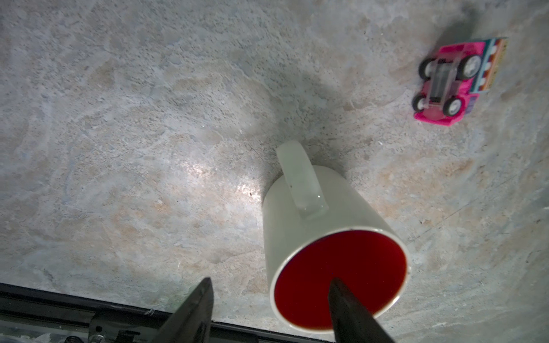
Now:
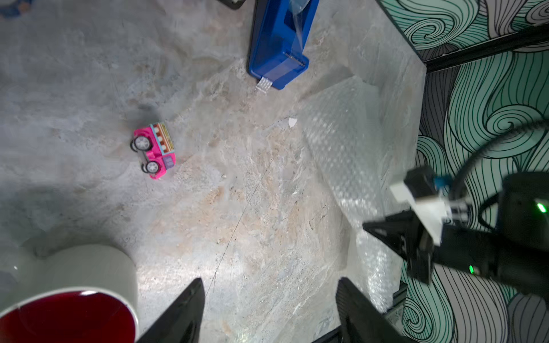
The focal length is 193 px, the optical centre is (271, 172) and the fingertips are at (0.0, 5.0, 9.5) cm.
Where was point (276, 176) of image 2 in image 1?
[545, 176]
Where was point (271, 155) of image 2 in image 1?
out of view
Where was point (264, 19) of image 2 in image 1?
out of view
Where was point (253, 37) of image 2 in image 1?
out of view
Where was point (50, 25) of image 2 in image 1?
out of view
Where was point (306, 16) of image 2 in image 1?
out of view
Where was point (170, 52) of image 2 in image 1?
out of view
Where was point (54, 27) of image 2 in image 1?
out of view
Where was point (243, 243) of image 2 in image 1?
[443, 236]
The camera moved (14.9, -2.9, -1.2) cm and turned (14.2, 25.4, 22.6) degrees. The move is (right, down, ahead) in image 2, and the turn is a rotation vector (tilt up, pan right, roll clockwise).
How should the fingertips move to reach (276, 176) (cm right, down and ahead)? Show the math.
In image 1: (545, 176)
Lens distortion: small
Without the rotation = (545, 176) rotated by (-14.2, -25.4, -22.6) degrees = (375, 158)
Parallax in x = 375 - 276 = 99 px
Pixels from centre = 375 - 271 = 104 px
Depth = (focal length · move right - pixels from centre · move ahead) / parallax = (193 · 14.9 - 104 · (-1.2)) / 99 = (2875.7 - (-124.8)) / 99 = 3000.5 / 99 = 30.3 cm
Right of the camera = (x - centre x) · depth / focal length = (276 - 271) · 30.3 / 193 = 0.8 cm
Down from the camera = (y - centre y) · depth / focal length = (176 - 172) · 30.3 / 193 = 0.6 cm
Offset = (right, down, depth) - fingertips = (0.8, 0.6, 30.3) - (0.0, 5.0, 9.5) = (0.8, -4.4, 20.8) cm
Would closing now pinch that exact spot? no
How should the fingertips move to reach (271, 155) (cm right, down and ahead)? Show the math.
In image 1: out of view, so can't triangulate
Depth by eye ≈ 29.5 cm
Right of the camera ≈ 0.0 cm
Down from the camera ≈ -2.4 cm
Offset = (right, down, depth) - fingertips = (0.0, -2.4, 29.5) - (0.0, 5.0, 9.5) = (0.0, -7.4, 20.0) cm
Would closing now pinch that exact spot? no
